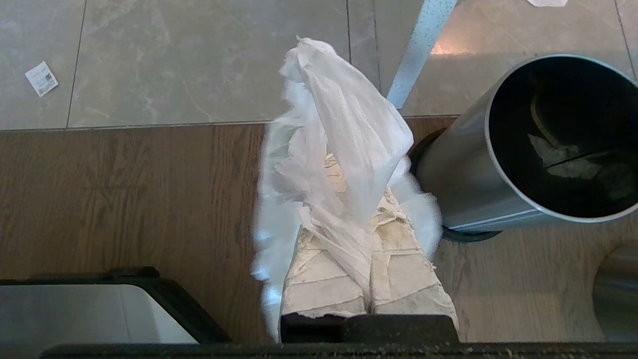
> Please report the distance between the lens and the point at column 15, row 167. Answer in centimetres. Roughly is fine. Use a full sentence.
The range from the camera to the point at column 15, row 167 is 67 centimetres.
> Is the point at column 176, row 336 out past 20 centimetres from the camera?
yes
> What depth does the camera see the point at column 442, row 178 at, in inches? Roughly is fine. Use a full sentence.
The range from the camera to the point at column 442, row 178 is 20 inches.
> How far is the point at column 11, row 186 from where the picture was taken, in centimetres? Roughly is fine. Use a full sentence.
The point at column 11, row 186 sits 66 centimetres from the camera.
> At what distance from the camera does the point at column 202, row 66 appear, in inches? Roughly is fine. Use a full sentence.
In this image, the depth of the point at column 202, row 66 is roughly 28 inches.
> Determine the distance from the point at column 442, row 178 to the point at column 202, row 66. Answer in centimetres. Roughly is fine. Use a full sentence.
The point at column 442, row 178 and the point at column 202, row 66 are 56 centimetres apart.
